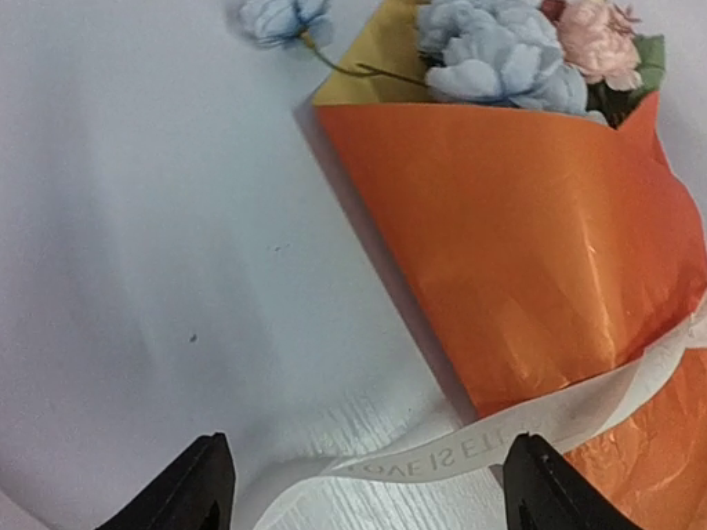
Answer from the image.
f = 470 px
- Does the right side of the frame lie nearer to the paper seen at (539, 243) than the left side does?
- Yes.
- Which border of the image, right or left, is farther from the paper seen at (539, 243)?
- Left.
